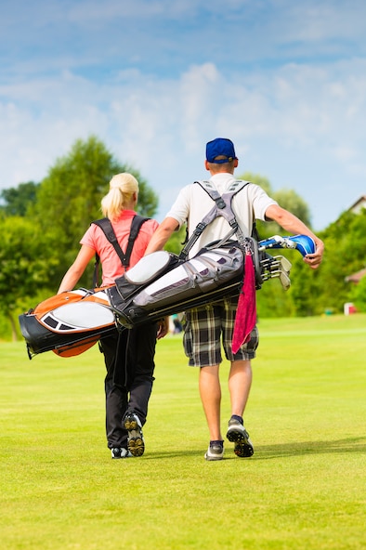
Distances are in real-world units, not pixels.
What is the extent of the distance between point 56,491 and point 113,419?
11.6 ft

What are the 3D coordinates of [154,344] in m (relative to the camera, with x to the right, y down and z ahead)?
(-0.22, 0.53, 12.25)

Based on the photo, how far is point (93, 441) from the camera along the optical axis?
522 inches

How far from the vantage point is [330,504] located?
24.3ft

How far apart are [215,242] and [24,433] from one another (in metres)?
4.48

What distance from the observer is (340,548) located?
595cm

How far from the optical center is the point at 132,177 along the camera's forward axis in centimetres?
1197

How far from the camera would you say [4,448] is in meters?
12.3

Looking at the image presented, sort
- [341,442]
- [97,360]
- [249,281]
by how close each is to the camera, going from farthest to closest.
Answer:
[97,360] → [341,442] → [249,281]

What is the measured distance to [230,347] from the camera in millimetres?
11005

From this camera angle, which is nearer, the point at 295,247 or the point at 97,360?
the point at 295,247

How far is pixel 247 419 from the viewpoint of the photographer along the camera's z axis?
16486 mm

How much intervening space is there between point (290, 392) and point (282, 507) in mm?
17723

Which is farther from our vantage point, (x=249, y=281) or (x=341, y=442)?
(x=341, y=442)

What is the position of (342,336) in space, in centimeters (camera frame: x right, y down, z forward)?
(536, 208, 5384)

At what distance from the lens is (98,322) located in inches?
428

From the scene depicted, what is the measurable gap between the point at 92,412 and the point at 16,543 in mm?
12516

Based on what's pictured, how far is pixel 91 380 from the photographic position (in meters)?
32.4

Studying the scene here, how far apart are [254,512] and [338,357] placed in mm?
35476

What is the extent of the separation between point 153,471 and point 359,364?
93.7ft

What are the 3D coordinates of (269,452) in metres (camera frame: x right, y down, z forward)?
(0.61, 1.24, 11.18)

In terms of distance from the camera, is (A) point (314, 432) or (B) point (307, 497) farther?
(A) point (314, 432)

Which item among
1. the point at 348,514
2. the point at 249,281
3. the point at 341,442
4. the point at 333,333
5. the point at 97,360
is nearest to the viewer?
the point at 348,514
